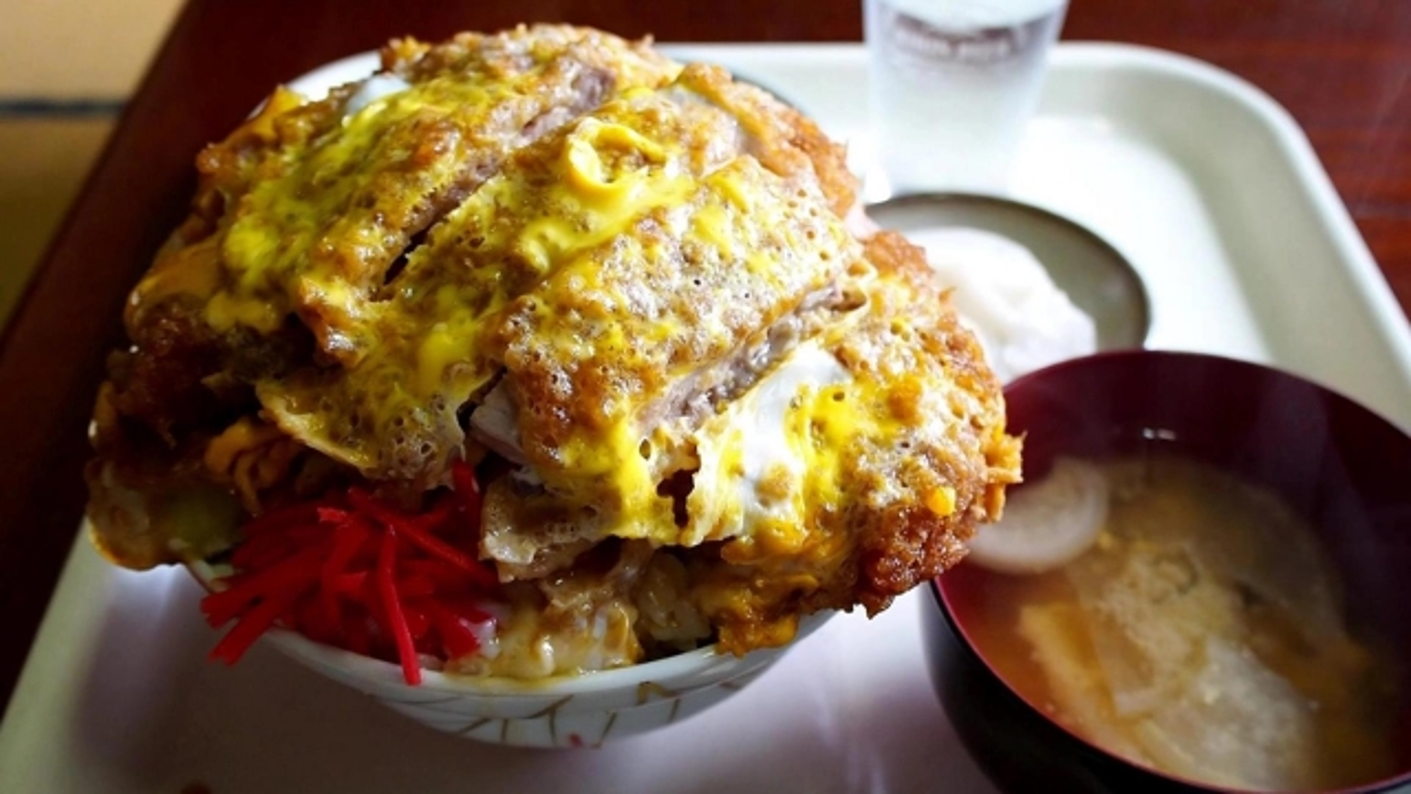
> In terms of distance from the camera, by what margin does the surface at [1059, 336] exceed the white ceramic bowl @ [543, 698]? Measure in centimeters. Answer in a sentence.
That's about 17.7 cm.
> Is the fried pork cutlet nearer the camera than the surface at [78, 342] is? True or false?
True
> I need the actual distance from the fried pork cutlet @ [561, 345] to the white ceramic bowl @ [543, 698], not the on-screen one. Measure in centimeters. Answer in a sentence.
I'd say 8.2 cm.
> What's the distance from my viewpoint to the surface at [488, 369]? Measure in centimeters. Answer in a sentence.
That's 41.5 cm.
